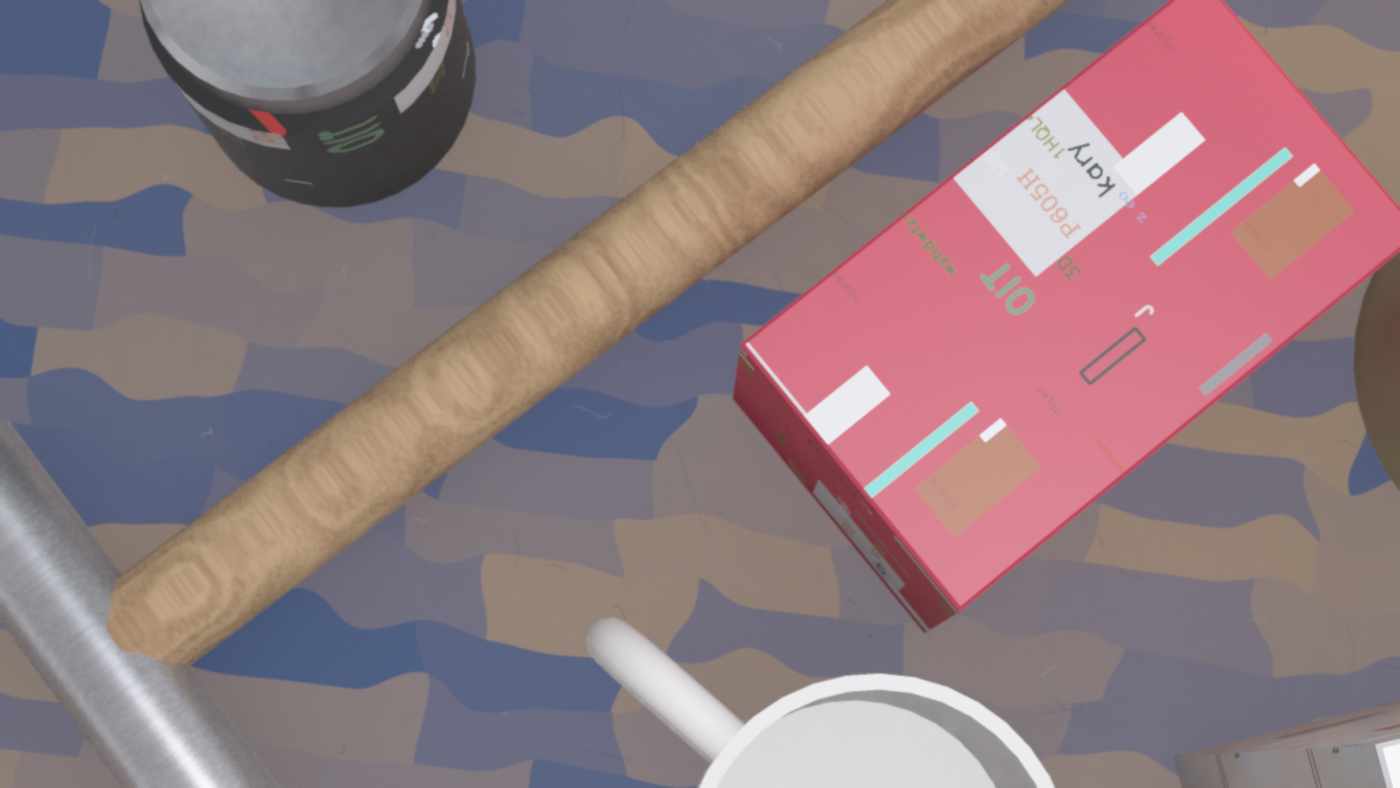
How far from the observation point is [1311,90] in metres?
0.647

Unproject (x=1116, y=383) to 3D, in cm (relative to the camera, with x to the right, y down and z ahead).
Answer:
(8.2, -0.2, 55.6)

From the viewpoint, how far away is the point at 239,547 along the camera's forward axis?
1.987ft

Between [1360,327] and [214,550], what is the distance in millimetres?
258

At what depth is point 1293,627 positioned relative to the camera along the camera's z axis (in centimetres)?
63.0

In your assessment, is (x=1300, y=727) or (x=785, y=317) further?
(x=1300, y=727)

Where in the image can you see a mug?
(828, 735)

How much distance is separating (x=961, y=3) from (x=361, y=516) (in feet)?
0.566

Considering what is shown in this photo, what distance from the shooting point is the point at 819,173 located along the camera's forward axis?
2.046ft

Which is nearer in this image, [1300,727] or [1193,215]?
[1193,215]

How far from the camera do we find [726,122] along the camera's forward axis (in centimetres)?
62.6

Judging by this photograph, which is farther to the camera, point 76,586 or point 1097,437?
point 76,586

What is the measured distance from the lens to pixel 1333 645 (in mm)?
630

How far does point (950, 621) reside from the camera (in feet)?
2.067

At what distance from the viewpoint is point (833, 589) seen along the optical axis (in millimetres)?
631

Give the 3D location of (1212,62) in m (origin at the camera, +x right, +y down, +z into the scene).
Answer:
(0.102, -0.066, 0.565)

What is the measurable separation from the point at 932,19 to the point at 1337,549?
0.488 ft

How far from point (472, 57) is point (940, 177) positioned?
109 mm
